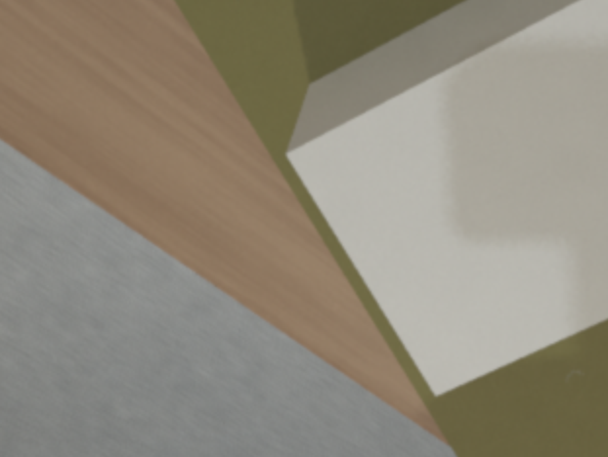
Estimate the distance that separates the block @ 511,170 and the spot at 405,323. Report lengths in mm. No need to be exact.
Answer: 27
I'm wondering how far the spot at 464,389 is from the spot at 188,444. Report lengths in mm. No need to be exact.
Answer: 950
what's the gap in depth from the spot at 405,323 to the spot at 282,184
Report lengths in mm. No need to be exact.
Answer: 34
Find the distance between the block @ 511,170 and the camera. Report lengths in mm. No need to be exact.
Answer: 128
